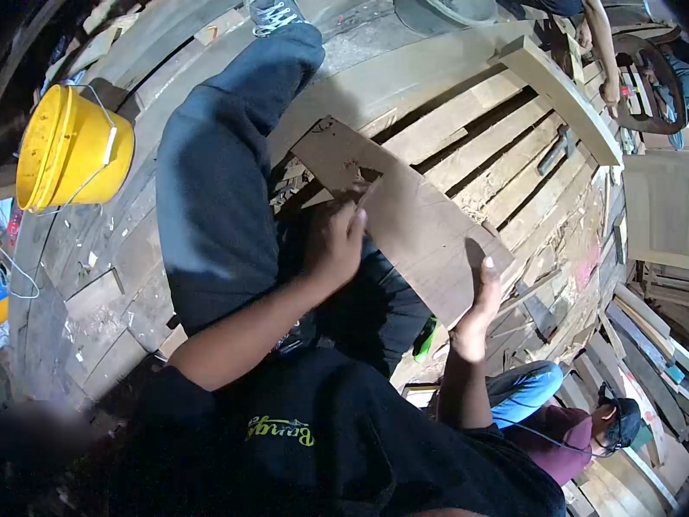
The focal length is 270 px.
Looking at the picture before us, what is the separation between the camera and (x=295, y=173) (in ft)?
2.059

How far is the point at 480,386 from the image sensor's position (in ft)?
0.993

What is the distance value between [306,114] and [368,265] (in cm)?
37.2

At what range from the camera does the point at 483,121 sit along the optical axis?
637 mm

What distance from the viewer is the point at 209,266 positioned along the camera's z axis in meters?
0.290

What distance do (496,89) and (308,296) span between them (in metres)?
0.750

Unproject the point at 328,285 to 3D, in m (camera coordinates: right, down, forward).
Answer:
(-0.021, 0.035, 0.337)

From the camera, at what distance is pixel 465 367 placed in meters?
0.312

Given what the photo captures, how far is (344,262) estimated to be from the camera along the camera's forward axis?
1.111 ft

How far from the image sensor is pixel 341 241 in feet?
1.115

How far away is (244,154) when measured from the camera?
28.8 centimetres

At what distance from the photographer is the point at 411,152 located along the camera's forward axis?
55.2cm

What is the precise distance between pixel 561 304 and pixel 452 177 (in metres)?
0.930

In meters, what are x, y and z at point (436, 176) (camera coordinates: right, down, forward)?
(0.211, -0.190, 0.565)

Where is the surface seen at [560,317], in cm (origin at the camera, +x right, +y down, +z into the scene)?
(104.4, 28.0, 94.1)
